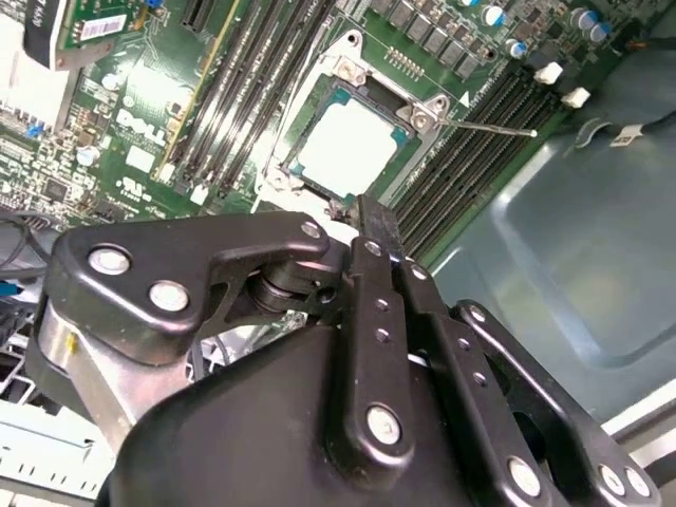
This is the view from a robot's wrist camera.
Question: depth of pixel [277, 164]
Answer: 23.3 centimeters from the camera.

Question: What's the 3D distance pixel [563, 289] to pixel [139, 110]?
Answer: Somewhere around 22.6 centimeters.

Question: How far off is pixel [307, 258] from whoever took this picture?
Answer: Looks like 10.8 centimeters.

Question: What's the depth of pixel [563, 289] in this frame?
Answer: Somewhere near 18.1 centimeters.

Question: Nearer to camera: pixel [29, 458], or pixel [139, 110]?
Answer: Closer: pixel [139, 110]

Question: Between pixel [526, 405] and pixel [29, 458], what's the distance?
Answer: Around 29.2 centimeters, point to point.

